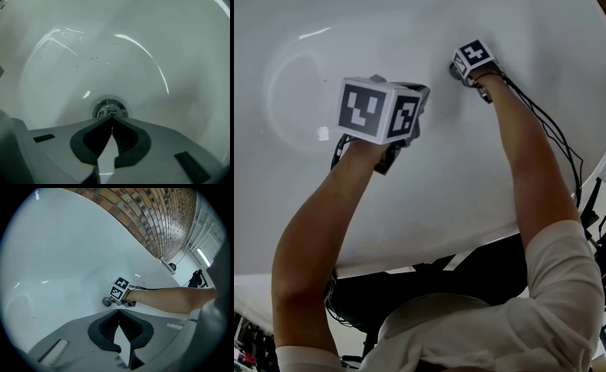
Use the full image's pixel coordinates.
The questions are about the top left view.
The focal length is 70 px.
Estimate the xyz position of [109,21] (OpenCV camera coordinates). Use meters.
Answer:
(-0.013, -0.196, 0.125)

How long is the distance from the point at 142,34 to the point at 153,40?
0.104 ft

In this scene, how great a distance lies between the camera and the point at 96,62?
0.147m

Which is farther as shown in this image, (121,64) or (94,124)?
(121,64)

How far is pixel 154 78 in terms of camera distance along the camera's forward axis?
0.134m

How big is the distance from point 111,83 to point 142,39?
0.132 meters

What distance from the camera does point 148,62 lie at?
0.440ft

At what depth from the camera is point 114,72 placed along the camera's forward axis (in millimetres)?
141

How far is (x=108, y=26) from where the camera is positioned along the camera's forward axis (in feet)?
0.427

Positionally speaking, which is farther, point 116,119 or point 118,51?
point 118,51

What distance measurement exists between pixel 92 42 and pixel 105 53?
0.190 ft

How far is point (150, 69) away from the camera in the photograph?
0.134 metres

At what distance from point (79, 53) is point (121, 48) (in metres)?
0.119

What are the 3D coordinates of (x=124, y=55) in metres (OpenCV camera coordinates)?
(0.024, -0.084, 0.138)

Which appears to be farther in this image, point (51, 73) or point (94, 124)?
point (51, 73)

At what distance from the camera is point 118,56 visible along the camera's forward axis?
0.138 meters

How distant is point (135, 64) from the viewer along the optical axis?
137 millimetres

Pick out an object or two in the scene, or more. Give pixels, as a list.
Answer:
- chrome drain stopper [109,109]
